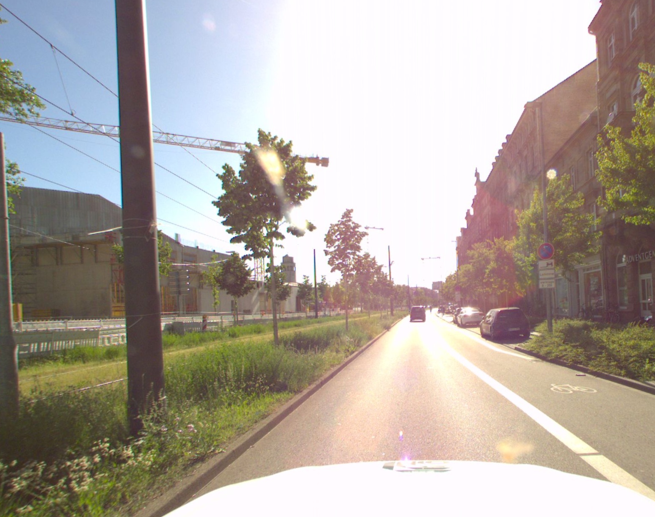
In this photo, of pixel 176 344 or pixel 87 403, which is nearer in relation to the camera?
pixel 87 403

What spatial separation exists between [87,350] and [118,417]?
45.0 feet

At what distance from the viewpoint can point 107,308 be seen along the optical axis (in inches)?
1977

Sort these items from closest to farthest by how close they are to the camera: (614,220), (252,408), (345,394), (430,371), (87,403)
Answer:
(87,403)
(252,408)
(345,394)
(430,371)
(614,220)

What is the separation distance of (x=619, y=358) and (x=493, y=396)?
12.2ft

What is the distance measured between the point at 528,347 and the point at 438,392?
7.02 metres

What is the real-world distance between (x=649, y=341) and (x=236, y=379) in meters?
8.54

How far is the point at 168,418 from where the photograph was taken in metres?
4.65

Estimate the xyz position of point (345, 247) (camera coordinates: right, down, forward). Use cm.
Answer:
(108, -50, 2022)

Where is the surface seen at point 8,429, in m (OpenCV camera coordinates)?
(-2.83, 1.58, 4.29)

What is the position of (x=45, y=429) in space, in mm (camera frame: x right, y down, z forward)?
(-2455, 1548, 4146)

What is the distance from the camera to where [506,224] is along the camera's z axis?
47217 mm

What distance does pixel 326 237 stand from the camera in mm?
19827

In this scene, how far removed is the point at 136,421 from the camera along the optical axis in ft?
15.6

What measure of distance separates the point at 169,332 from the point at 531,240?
20.3 metres

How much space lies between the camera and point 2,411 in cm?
507

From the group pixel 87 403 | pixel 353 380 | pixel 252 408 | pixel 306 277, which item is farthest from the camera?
pixel 306 277

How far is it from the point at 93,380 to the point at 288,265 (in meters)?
5.42

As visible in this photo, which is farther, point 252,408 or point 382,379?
point 382,379

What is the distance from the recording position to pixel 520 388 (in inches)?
271

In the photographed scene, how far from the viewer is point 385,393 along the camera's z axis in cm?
712

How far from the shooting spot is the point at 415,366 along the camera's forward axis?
33.9 ft

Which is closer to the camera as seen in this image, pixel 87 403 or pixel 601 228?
pixel 87 403
